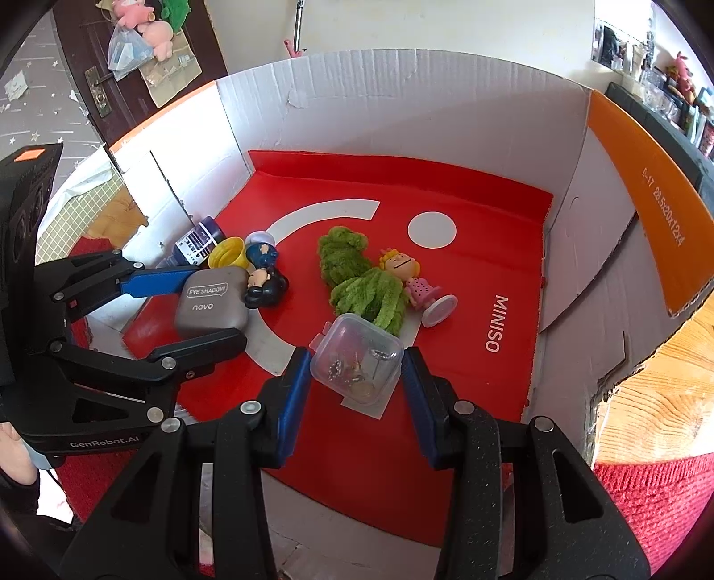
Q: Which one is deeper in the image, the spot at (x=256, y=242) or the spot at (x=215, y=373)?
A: It's the spot at (x=256, y=242).
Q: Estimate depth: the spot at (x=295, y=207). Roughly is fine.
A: Somewhere near 20 cm.
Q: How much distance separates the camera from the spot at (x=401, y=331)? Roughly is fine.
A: 14 cm or so.
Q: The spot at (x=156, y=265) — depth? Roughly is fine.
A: It's about 18 cm away.
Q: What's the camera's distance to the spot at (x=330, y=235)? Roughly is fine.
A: 15 cm or so.
